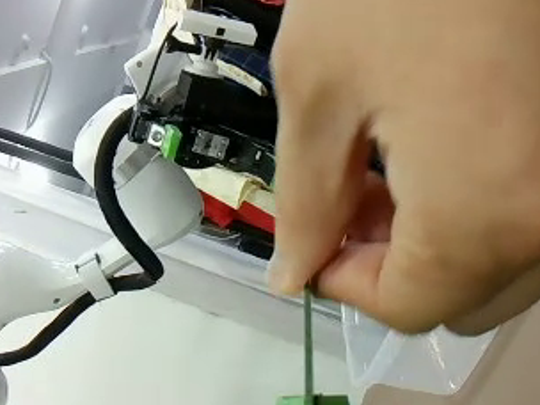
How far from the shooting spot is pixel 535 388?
46.1cm

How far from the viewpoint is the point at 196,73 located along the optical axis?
0.605 m

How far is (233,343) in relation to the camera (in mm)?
1816

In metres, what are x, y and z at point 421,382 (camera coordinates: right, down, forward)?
(0.138, 0.163, 0.557)

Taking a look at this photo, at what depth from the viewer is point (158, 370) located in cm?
185.0

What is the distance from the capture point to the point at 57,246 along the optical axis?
1.817 m

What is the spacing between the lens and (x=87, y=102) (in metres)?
5.378

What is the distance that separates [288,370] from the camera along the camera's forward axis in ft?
6.004

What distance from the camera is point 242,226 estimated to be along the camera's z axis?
6.720ft

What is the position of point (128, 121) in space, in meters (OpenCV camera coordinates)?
(-0.138, -0.080, 0.614)

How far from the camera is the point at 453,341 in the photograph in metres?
0.542

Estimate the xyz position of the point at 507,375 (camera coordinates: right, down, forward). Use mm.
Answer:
(203, 147, 511)
